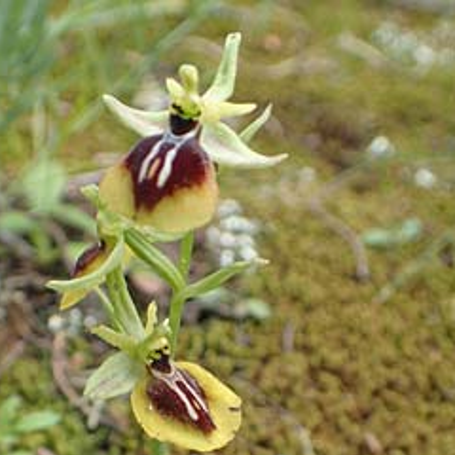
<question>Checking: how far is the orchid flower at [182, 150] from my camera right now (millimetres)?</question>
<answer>282</answer>
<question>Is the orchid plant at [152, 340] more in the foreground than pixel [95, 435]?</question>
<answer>yes</answer>
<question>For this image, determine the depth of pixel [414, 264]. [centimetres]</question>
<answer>47.1</answer>
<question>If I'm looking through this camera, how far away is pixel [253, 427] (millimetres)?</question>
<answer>417</answer>
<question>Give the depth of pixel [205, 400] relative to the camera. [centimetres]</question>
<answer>30.1</answer>
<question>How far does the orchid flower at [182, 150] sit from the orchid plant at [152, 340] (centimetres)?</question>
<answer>3.7</answer>
